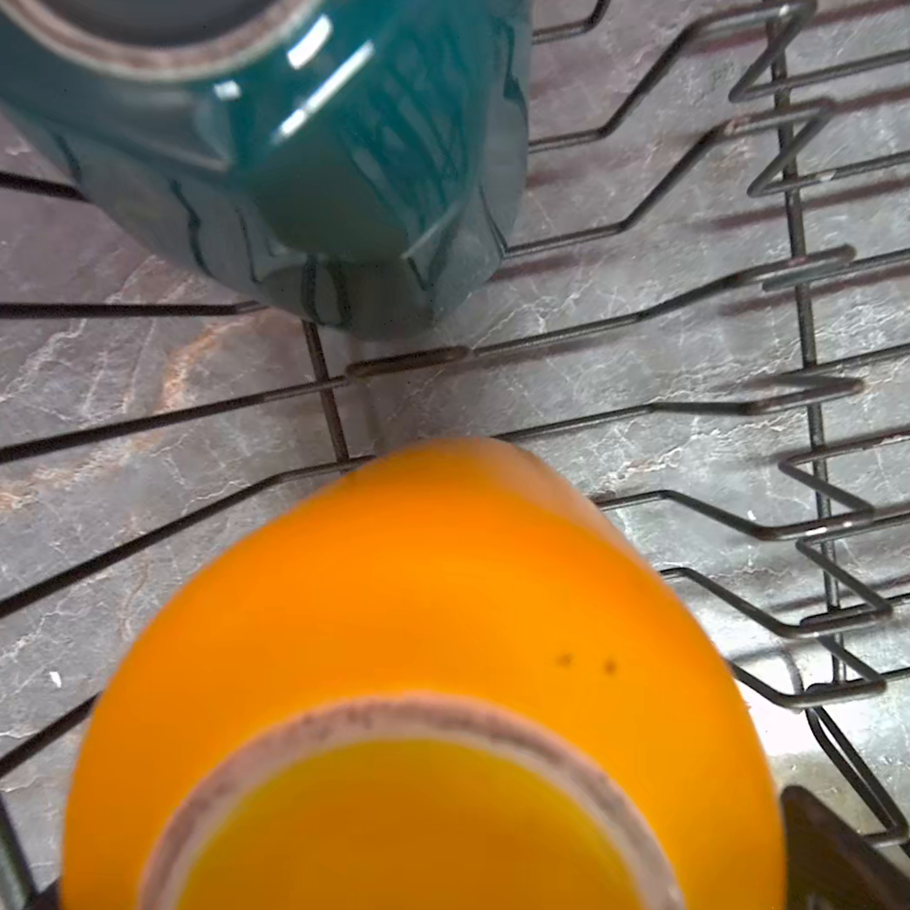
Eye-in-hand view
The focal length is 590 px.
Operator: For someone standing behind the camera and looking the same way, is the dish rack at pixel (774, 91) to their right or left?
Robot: right
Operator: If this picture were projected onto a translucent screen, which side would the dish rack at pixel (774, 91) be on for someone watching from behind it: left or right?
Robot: left
